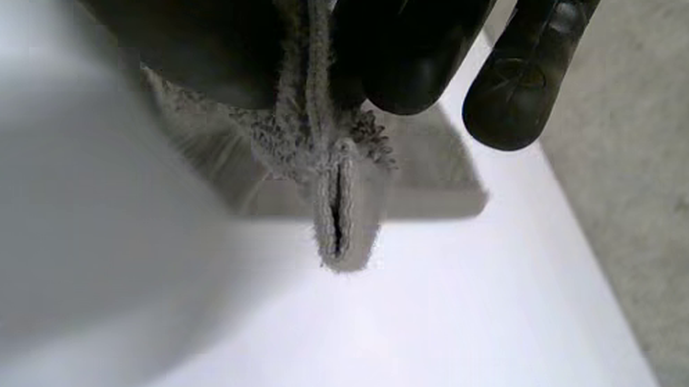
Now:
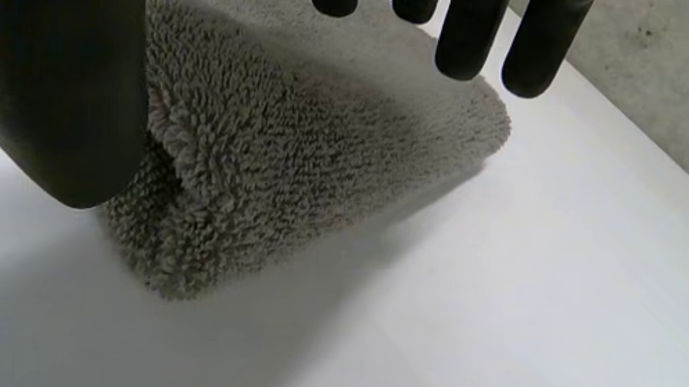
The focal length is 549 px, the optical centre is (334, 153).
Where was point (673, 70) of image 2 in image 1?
[581, 95]
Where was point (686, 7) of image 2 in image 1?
[610, 43]
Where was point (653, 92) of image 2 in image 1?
[559, 110]
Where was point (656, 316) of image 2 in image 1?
[453, 267]
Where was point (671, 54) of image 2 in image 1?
[584, 81]
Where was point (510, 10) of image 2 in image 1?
out of view
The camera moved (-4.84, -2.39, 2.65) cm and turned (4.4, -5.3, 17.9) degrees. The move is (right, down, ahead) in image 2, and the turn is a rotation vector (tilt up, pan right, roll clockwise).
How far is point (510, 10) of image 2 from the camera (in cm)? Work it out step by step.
Match in image 1: out of view, so can't triangulate
Depth by eye ≈ 64.3 cm
